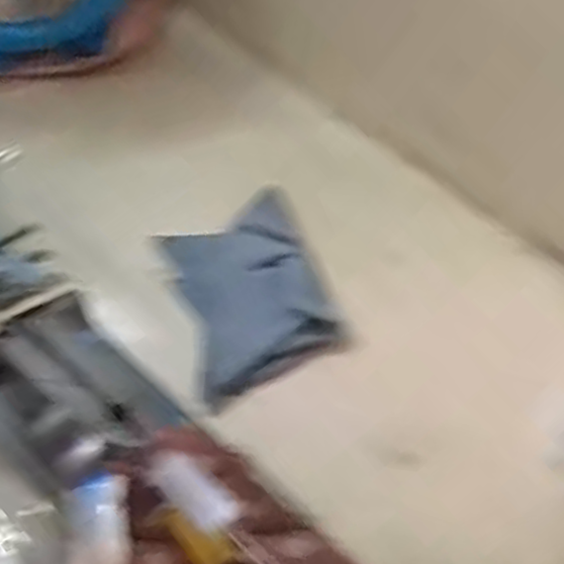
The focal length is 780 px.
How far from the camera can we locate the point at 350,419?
0.560 m

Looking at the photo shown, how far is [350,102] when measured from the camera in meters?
0.841

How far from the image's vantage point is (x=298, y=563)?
421mm

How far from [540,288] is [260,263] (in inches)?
8.62

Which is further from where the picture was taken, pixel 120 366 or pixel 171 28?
pixel 171 28

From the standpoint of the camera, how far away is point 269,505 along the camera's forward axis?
1.430 feet

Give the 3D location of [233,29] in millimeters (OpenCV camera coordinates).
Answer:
(-54, -280, 904)

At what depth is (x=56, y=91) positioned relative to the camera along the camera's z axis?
76.1 centimetres

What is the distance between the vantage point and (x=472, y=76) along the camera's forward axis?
87.0cm

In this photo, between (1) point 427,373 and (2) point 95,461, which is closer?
(2) point 95,461

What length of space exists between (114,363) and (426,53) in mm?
515

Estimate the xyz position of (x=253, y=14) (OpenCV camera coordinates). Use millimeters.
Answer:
(-30, -294, 897)

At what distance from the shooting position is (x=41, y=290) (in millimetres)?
415

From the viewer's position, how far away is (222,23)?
887 millimetres

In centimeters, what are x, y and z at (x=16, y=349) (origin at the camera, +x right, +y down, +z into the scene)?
(-13.6, 3.5, 40.3)

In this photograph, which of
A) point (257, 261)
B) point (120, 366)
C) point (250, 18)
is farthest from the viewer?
point (250, 18)

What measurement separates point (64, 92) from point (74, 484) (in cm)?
48.0

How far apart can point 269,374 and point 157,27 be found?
40.1 cm

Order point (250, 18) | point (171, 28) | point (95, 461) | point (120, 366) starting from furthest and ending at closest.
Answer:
point (250, 18) > point (171, 28) > point (120, 366) > point (95, 461)

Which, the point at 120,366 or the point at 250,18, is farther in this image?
the point at 250,18

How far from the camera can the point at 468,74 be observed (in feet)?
2.854

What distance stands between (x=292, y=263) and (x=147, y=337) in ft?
0.411

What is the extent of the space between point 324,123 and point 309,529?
48.7 centimetres
